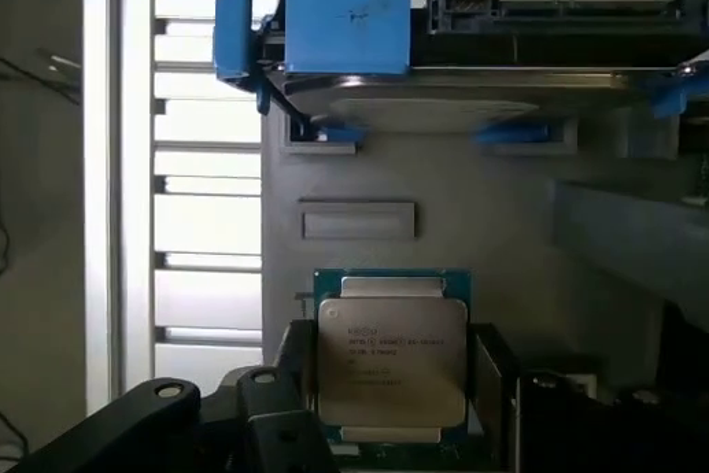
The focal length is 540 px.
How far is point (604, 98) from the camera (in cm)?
14.2
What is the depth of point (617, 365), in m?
0.27
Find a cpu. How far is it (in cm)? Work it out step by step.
Pixel: (392, 350)
Edge pixels: (392, 270), (392, 442)
Apparent span = 442 − 270 = 172 px
Real span ≈ 4.4 cm
Distance from the camera = focal length × real span ÷ apparent span = 540 × 4.4 ÷ 172 = 13.8 cm
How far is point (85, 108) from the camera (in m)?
0.27
